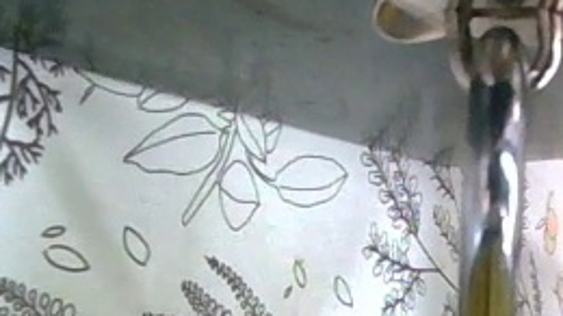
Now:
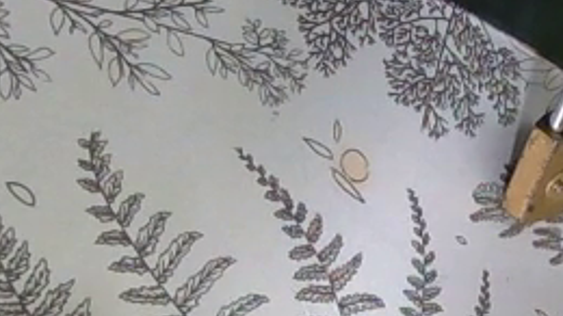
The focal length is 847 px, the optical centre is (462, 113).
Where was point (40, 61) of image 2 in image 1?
out of view
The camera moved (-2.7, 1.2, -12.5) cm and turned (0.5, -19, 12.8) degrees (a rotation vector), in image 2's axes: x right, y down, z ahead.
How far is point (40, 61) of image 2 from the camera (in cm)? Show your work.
Same point in image 1: out of view, so can't triangulate
Depth ≈ 14.2 cm
